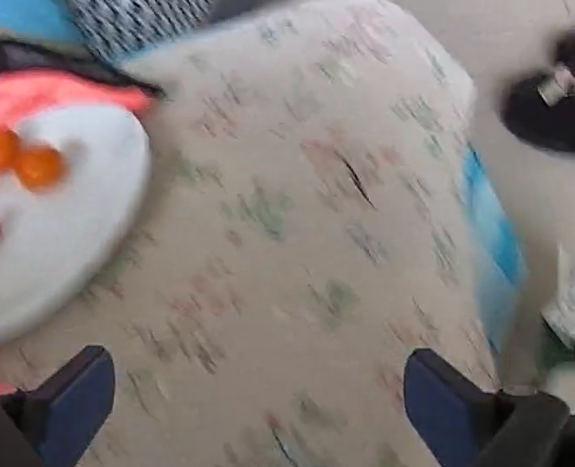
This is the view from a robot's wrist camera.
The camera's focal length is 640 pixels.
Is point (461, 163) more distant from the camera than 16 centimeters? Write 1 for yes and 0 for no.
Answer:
1
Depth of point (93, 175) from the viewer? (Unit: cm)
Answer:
Estimated at 39.5 centimeters.
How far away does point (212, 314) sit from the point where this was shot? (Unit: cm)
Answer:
The depth is 30.7 centimeters.
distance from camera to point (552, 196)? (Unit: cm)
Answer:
Its depth is about 68.0 centimeters.
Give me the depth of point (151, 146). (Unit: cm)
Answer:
I'd estimate 40.9 centimeters.
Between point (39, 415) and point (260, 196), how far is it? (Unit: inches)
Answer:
Somewhere around 10.4 inches.
